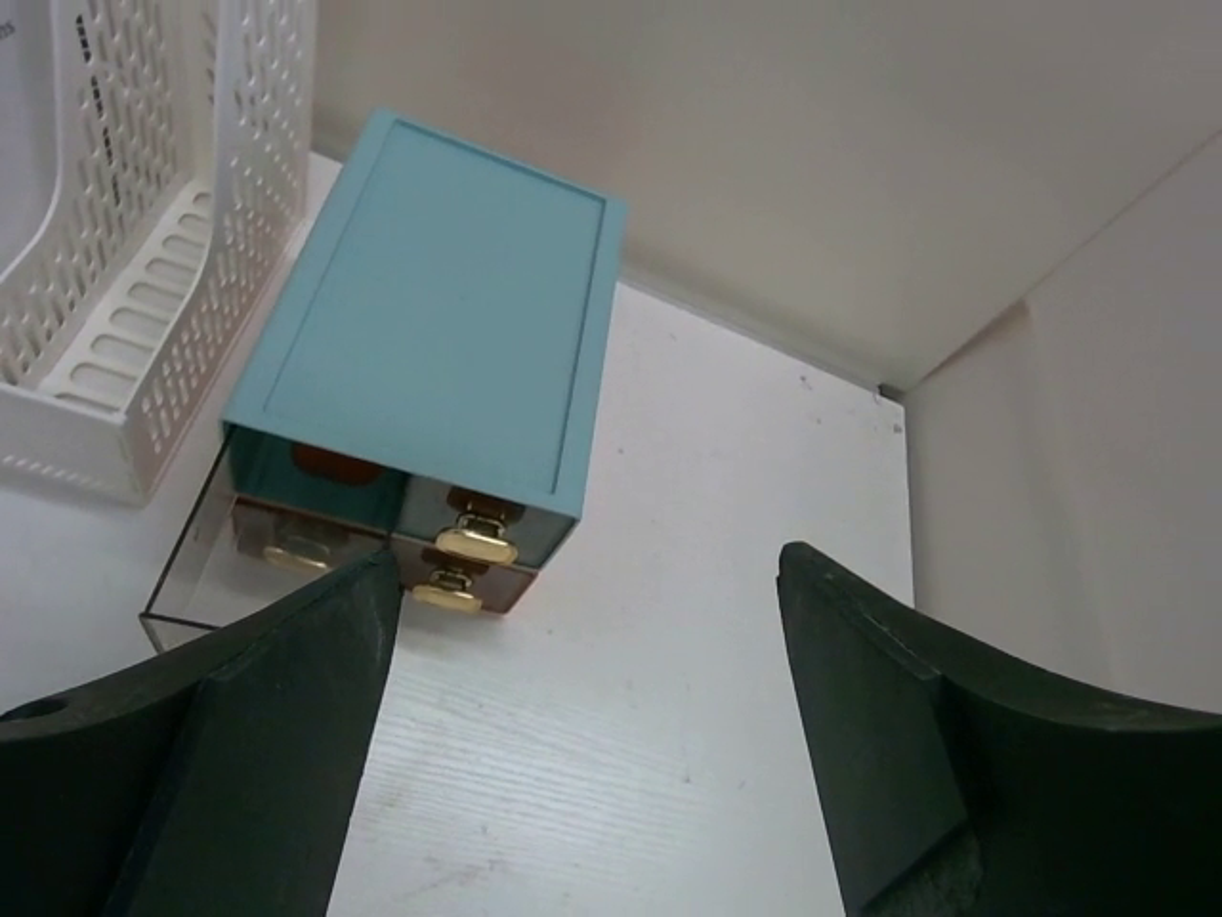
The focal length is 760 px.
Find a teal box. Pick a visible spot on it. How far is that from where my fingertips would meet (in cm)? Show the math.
Where the fingertips would meet: pixel (588, 561), depth ≈ 14.9 cm
Teal box: pixel (413, 402), depth ≈ 35.3 cm
Ahead = object depth - fingertip depth = 35.3 - 14.9 = 20.4 cm
Right of the fingertips ≈ -8.9 cm
Down from the fingertips ≈ -4.8 cm
Distance = √(ahead² + right² + down²) = √(20.4² + (-8.9)² + (-4.8)²) = 22.8 cm
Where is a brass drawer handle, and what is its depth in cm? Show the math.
Position in the image: (478, 535)
Opposite edges: (446, 529), (517, 548)
Size in the image = √((517 - 446)² + (548 - 529)²) = 73 px
Real size ≈ 3.4 cm
Depth = focal length · real size / size in the image = 760 · 3.4 / 73 = 35.4 cm
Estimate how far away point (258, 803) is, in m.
0.09
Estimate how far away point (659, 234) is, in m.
0.65
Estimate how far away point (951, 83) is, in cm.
50.3
